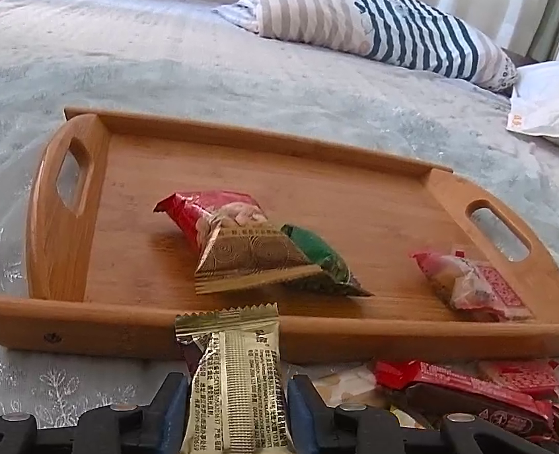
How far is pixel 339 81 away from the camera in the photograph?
2.915 ft

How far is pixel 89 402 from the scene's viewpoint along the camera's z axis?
0.178 meters

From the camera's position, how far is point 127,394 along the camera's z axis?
18.8cm

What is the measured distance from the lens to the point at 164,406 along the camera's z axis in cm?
10.8

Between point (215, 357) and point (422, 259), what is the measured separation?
0.195 m

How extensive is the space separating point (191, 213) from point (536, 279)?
0.259 metres

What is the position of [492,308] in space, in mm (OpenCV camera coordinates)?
(132, 48, 282)

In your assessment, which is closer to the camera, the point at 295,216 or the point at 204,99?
the point at 295,216

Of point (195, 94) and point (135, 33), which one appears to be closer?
point (195, 94)

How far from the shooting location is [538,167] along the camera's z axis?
2.472ft

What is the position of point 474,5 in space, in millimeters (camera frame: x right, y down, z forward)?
(773, -876, 1695)

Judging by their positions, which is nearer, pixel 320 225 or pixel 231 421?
pixel 231 421

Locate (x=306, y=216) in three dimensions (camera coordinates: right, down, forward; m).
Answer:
(0.019, -0.008, 0.351)

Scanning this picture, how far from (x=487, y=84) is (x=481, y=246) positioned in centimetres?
123.0

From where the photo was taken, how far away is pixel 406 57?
1.311 metres

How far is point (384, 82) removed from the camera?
3.374 ft

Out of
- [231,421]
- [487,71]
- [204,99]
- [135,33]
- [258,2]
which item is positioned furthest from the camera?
[487,71]

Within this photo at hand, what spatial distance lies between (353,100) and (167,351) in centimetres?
51.6

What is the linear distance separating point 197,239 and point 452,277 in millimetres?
158

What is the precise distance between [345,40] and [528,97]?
0.583 m

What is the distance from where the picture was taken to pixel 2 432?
77 mm

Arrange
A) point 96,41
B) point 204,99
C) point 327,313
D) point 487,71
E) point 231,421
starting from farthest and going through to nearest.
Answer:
point 487,71 > point 96,41 > point 204,99 > point 327,313 > point 231,421

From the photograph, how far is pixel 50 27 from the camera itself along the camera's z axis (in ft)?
2.656
